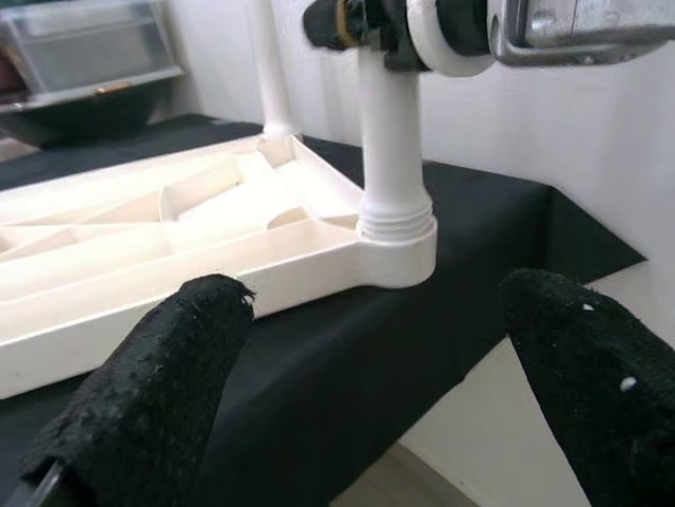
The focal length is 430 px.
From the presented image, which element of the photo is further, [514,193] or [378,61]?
[514,193]

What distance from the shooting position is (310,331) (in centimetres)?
30.7

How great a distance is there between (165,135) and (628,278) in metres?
0.870

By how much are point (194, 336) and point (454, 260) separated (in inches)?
12.36

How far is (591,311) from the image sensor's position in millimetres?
74

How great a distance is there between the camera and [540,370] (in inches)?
3.28

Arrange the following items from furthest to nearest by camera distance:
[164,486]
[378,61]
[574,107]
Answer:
[574,107]
[378,61]
[164,486]

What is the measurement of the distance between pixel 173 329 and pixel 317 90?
0.654 meters

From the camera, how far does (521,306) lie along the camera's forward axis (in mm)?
91

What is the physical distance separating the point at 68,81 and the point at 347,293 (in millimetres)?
858

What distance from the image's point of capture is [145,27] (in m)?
0.898

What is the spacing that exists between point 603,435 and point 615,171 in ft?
1.287

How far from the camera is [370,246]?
0.322 meters

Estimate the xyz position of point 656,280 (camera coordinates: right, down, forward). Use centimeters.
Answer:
(29.0, 2.5, 39.3)

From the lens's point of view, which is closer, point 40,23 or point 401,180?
point 401,180

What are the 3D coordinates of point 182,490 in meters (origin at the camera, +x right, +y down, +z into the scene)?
(-0.025, 0.037, 0.068)

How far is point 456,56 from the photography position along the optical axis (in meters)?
0.214

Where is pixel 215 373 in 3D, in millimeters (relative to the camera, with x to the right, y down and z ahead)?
(-23, 22, 81)

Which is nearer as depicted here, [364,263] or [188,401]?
[188,401]

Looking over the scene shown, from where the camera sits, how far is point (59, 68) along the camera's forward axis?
2.819ft

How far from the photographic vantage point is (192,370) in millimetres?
72

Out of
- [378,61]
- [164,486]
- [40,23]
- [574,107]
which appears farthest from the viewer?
[40,23]

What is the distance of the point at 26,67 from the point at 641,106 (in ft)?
3.409
